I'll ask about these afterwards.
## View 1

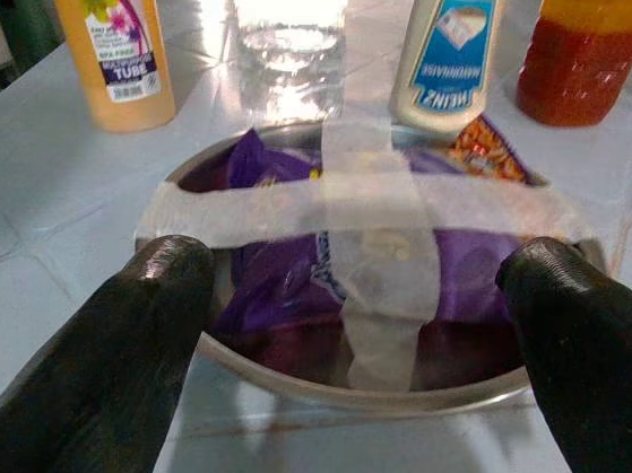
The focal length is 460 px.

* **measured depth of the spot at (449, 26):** 0.249m
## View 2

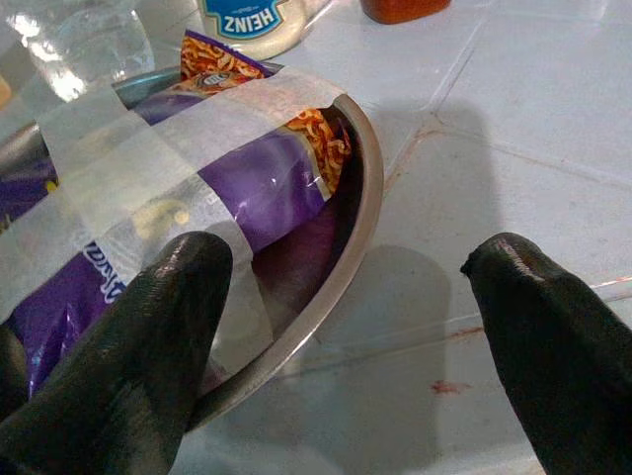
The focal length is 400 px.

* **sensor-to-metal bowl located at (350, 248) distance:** 0.106m
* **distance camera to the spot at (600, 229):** 0.123m
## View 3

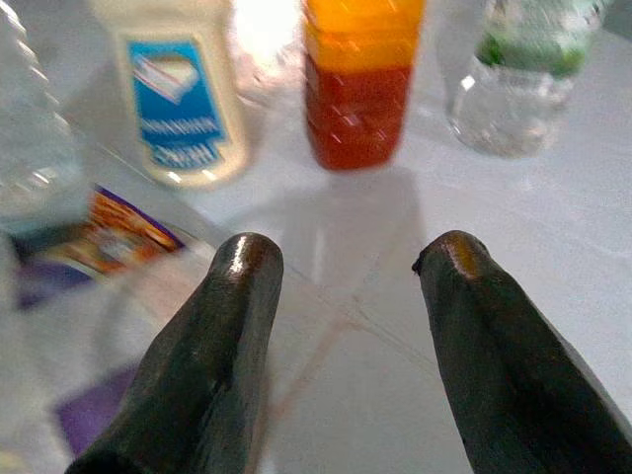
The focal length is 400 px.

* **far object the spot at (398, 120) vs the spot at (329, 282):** The spot at (398, 120)
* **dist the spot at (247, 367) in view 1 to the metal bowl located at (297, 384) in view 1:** 0.014m
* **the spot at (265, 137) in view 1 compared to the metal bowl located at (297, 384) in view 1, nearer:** The metal bowl located at (297, 384) in view 1
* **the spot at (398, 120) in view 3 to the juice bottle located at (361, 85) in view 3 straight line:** 0.033m
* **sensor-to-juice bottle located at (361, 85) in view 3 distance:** 0.203m
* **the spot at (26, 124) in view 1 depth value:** 0.297m
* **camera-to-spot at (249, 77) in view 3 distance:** 0.302m
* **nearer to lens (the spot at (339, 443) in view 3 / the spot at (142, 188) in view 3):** The spot at (339, 443) in view 3
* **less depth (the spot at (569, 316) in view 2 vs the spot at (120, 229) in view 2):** The spot at (569, 316) in view 2
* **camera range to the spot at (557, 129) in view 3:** 0.257m
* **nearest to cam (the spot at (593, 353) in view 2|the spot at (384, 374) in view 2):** The spot at (593, 353) in view 2
